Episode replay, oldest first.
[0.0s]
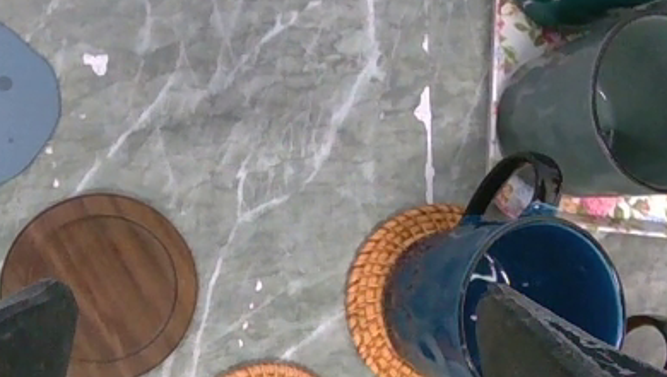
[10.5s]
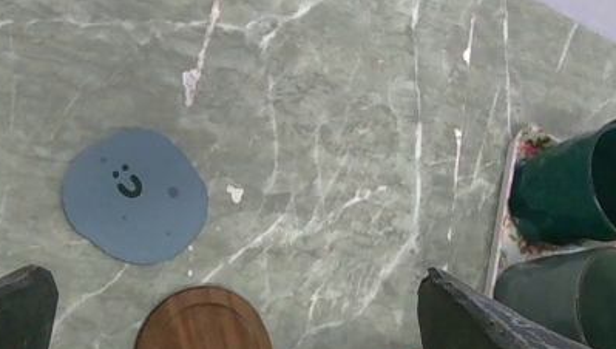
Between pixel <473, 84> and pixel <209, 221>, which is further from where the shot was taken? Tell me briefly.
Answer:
pixel <473, 84>
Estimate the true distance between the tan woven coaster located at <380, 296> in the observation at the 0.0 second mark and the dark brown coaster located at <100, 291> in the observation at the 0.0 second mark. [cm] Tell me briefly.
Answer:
About 14.5 cm.
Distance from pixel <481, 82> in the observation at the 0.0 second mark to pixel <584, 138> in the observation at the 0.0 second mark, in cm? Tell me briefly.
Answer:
9.3 cm or so.
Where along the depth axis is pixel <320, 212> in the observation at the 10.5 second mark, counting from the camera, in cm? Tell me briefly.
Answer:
About 47.0 cm from the camera.
